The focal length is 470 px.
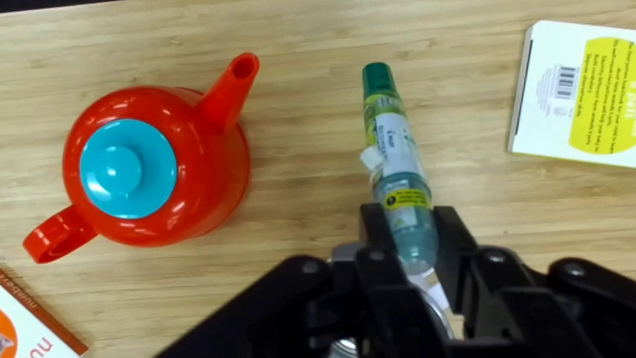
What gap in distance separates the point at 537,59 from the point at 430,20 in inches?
3.07

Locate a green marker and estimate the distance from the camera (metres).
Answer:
(394, 143), 0.185 metres

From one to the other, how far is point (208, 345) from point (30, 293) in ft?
1.15

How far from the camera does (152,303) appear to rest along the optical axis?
363 millimetres

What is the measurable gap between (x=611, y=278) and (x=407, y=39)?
0.25 metres

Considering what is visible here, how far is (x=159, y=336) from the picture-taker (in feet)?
1.19

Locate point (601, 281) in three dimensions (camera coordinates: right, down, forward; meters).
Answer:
(0.070, 0.025, 0.114)

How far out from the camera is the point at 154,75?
13.87 inches

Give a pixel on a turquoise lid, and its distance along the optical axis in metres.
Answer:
[140,169], 0.258 metres

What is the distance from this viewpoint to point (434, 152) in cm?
33.9

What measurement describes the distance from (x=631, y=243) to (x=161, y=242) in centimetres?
32.4

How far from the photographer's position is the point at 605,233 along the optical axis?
1.088 ft

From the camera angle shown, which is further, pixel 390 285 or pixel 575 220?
pixel 575 220

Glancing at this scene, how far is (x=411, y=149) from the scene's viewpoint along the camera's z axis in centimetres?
18.3

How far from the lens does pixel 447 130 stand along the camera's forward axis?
0.34 m

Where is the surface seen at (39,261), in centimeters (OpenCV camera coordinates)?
(-16.8, 5.0, 28.4)

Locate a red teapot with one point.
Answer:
(200, 171)

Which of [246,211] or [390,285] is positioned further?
[246,211]

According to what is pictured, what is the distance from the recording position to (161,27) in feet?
1.15

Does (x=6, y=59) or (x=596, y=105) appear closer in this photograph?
(x=596, y=105)
